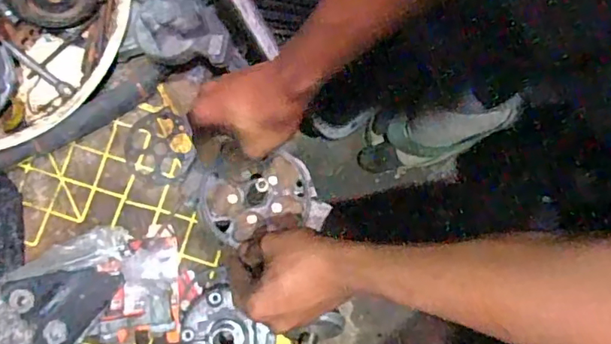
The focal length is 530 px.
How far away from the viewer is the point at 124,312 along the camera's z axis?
604 mm

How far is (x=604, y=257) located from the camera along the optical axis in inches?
12.26

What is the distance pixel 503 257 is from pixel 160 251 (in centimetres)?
40.6

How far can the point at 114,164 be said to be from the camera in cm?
63.5

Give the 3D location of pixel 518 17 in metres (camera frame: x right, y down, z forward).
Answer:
(0.143, -0.105, 0.369)

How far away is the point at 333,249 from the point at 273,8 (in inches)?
12.63

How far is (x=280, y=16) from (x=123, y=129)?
236mm

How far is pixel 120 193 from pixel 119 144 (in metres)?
0.061

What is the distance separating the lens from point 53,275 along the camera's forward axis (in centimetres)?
59.7

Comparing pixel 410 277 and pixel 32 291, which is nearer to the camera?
pixel 410 277

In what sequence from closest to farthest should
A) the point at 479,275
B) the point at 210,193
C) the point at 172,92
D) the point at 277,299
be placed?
the point at 479,275 < the point at 277,299 < the point at 210,193 < the point at 172,92

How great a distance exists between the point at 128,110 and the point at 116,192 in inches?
4.00

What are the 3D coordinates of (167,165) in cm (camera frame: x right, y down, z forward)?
(-16.9, -0.7, 64.0)

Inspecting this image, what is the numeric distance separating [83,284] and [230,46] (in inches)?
12.65

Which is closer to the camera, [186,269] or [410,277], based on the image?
[410,277]

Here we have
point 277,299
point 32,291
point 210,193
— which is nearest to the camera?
point 277,299

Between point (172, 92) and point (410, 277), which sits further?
point (172, 92)

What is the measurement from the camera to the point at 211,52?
59.1 centimetres

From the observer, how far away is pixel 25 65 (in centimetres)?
63.4

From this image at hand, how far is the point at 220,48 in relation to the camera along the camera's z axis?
59.0cm

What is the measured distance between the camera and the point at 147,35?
0.612m

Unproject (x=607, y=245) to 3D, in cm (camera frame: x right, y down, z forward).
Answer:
(16.9, 4.0, 31.6)

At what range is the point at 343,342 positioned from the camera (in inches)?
24.89
